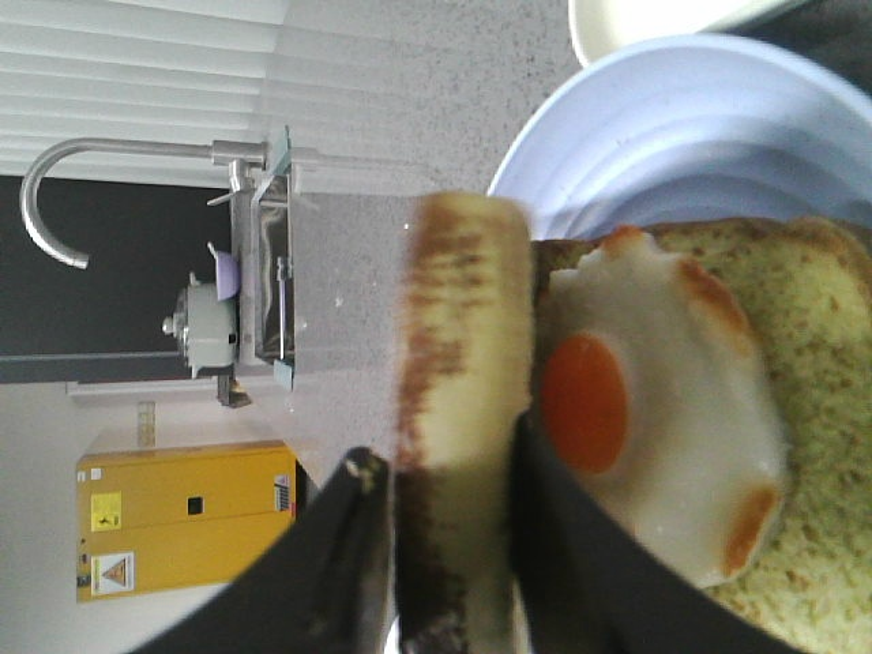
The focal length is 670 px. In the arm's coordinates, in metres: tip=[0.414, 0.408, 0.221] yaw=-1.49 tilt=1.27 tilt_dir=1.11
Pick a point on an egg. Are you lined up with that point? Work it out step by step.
Egg: at (642, 410)
Where the gripper would land if lowered straight down: (733, 479)
Offset right in the image ≈ -0.024 m
Offset up in the image ≈ 0.014 m
Image right, in the arm's axes = (cos(yaw), sin(yaw)) = (cos(-1.49), sin(-1.49)) = (0.081, -0.997)
Image up, in the arm's axes = (-sin(yaw), cos(yaw)) = (0.997, 0.081)
Move = offset right × image right + offset up × image up = -0.024 × (0.081, -0.997) + 0.014 × (0.997, 0.081) = (0.012, 0.025) m
Target = tip + move = (0.414, 0.408) + (0.012, 0.025) = (0.426, 0.433) m
Length of the move = √(0.012² + 0.025²) = 0.028 m
Lined up (within 0.02 m)? 0.028 ≥ 0.02, so no
